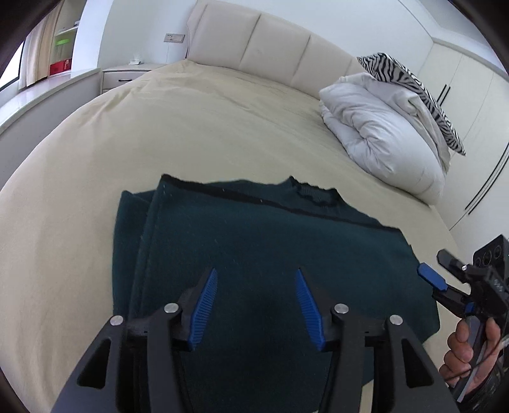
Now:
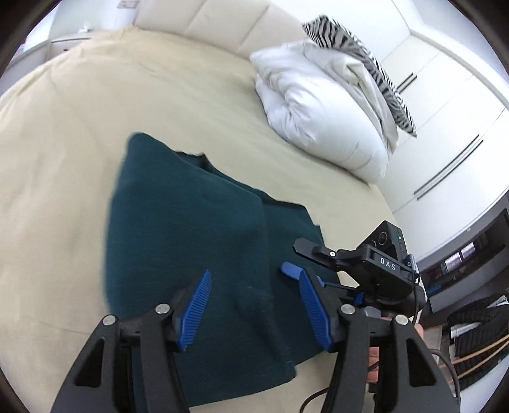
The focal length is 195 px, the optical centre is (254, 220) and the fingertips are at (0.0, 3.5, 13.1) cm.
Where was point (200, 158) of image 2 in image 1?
[330, 191]
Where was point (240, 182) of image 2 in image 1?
[362, 212]
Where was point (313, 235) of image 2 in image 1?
[410, 252]
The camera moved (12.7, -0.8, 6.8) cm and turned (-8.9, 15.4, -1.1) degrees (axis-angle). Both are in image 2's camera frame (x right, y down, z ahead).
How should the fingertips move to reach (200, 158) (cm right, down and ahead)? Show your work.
Match in image 1: (330, 191)
Lens distortion: too large to triangulate
Depth ≈ 26.5 cm
Right of the camera ≈ -7.8 cm
Down from the camera ≈ -9.0 cm
Offset = (right, down, depth) - fingertips = (-7.8, -9.0, 26.5) - (0.0, 3.5, 13.1) = (-7.8, -12.5, 13.4) cm
Between the fingers? no
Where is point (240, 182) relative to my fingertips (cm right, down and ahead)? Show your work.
Match in image 1: (362, 212)
Lens distortion: too large to triangulate
Depth ≈ 29.5 cm
Right of the camera ≈ -2.2 cm
Down from the camera ≈ -5.9 cm
Offset = (right, down, depth) - fingertips = (-2.2, -5.9, 29.5) - (0.0, 3.5, 13.1) = (-2.2, -9.4, 16.4) cm
Between the fingers? no
